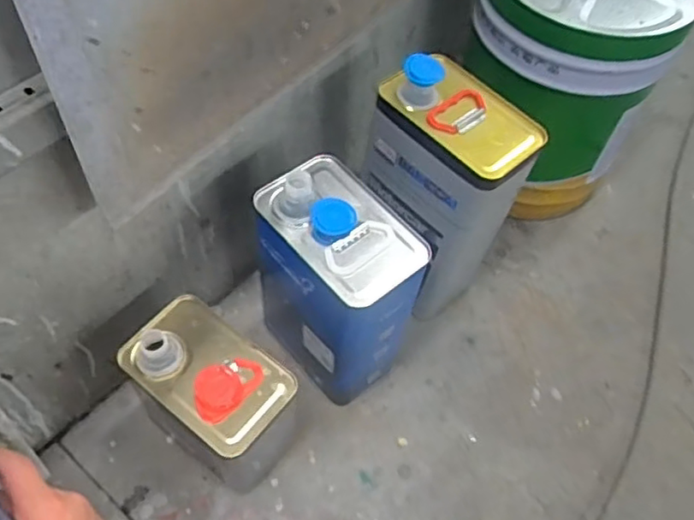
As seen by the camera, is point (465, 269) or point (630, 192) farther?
point (630, 192)

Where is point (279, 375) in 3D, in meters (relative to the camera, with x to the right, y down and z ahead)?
(-0.070, 0.119, 0.656)

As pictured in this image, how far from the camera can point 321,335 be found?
690 mm

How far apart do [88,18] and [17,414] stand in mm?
463

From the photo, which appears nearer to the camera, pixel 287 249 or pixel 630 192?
pixel 287 249

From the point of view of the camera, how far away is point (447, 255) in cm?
76.4

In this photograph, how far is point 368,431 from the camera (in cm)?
79.0

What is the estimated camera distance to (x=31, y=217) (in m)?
0.534

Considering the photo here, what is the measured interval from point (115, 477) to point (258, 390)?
23.6cm

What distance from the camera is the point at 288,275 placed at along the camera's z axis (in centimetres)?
66.4

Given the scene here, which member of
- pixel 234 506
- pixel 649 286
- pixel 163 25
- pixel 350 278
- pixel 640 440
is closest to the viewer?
pixel 163 25

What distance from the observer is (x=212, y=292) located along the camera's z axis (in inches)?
33.82

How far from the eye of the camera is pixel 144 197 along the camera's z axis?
1.808 ft

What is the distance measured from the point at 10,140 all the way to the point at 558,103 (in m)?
0.714

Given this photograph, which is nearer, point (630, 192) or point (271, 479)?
point (271, 479)

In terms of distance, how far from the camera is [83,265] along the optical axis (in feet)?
2.047

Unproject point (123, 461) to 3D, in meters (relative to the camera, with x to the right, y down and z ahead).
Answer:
(-0.263, 0.237, 0.750)

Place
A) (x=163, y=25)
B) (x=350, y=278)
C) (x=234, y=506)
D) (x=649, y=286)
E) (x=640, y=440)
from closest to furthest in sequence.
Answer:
(x=163, y=25)
(x=350, y=278)
(x=234, y=506)
(x=640, y=440)
(x=649, y=286)

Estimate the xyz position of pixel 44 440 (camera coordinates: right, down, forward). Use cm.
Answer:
(-35.5, 21.1, 74.5)

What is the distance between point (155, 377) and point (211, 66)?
318 mm

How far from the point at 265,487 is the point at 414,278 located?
320mm

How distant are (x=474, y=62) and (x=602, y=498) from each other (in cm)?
61.7

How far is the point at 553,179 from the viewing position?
96.7cm
